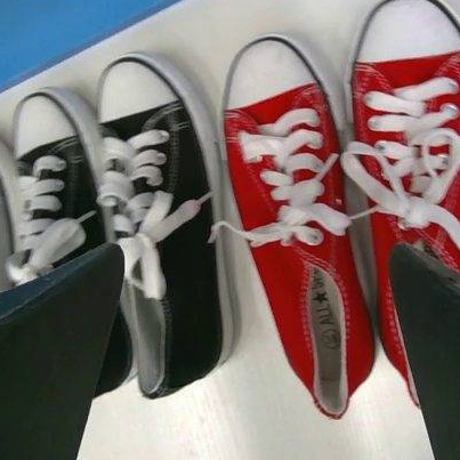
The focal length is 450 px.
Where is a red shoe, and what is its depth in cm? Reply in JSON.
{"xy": [282, 143], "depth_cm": 28.6}
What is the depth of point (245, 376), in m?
0.342
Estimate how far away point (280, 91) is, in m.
0.299
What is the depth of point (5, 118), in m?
0.428
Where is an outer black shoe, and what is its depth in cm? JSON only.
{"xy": [160, 186], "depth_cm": 32.4}
